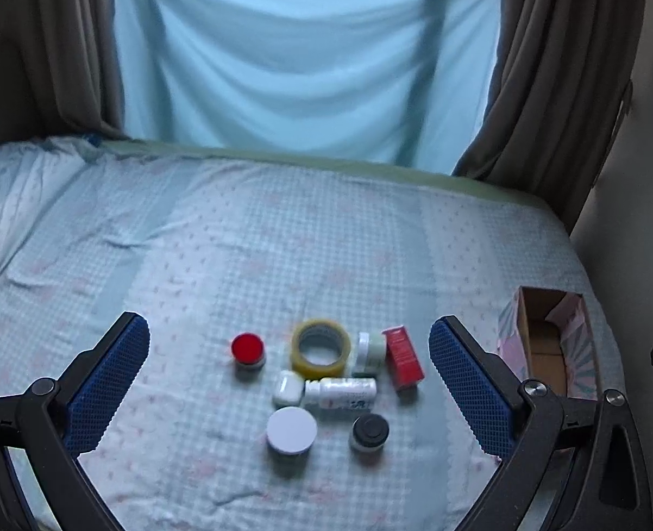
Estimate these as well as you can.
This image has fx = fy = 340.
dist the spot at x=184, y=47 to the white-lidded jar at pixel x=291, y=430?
approx. 1126 mm
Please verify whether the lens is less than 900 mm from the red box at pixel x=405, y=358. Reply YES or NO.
YES
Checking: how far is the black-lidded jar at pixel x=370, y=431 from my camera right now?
approx. 435 mm
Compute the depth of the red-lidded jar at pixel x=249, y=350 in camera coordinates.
approx. 503 mm
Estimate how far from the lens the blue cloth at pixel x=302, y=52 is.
approx. 885 mm
